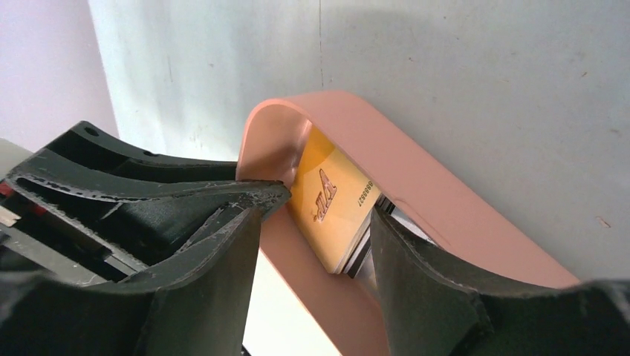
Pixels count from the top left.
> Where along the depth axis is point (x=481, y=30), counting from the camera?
About 113 millimeters.
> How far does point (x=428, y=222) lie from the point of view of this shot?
Around 103 millimeters.
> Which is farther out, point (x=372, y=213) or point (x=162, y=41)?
Looks like point (x=162, y=41).
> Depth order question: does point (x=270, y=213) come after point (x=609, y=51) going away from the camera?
Yep.
